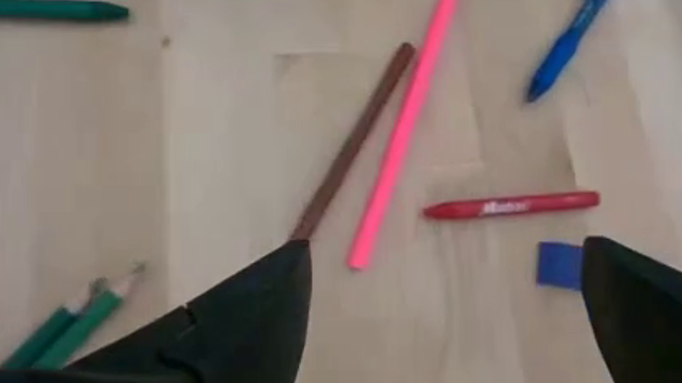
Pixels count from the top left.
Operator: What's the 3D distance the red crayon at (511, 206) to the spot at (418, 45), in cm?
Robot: 9.1 centimetres.
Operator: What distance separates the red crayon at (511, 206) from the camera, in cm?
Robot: 23.8 centimetres.
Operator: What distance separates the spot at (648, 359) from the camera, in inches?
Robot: 3.1 inches.
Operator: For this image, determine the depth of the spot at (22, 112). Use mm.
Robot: 222 millimetres.
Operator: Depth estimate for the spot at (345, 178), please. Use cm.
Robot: 23.5 centimetres.
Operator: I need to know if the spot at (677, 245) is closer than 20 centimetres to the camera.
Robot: Nope.
